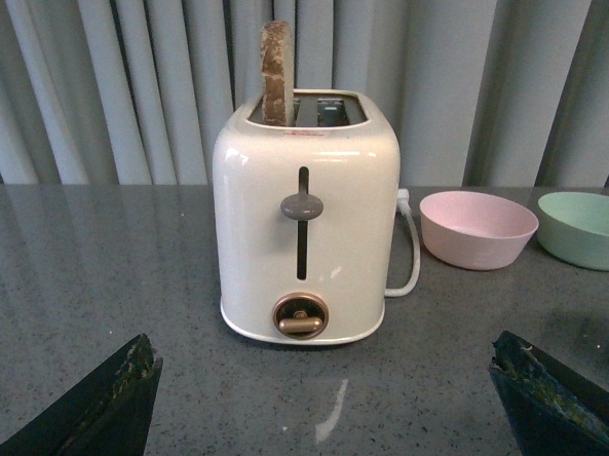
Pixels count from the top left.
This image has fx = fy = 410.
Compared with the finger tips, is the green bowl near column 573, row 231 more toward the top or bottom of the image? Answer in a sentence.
The green bowl near column 573, row 231 is closer to the top edge than the finger tips.
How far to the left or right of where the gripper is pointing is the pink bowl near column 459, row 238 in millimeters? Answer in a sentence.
Seen from the wrist camera, the pink bowl near column 459, row 238 is offset from the fingertips by 166 millimetres right.
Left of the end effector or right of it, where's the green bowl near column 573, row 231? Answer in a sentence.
To line up with the green bowl near column 573, row 231, the gripper must shift right.
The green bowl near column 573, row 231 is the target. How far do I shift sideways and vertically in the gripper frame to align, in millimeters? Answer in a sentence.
The alignment correction needed for the green bowl near column 573, row 231 in the tool frame is 284 millimetres right and 115 millimetres down.
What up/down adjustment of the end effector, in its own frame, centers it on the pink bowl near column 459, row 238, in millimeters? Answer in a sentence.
For the arm to point straight at the pink bowl near column 459, row 238, its up/down shift in the tool frame is 117 millimetres down.
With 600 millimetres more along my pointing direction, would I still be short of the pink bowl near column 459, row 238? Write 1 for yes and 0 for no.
0
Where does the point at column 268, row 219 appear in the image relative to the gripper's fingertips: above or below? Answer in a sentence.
The point at column 268, row 219 appears above the gripper's fingertips in the image.
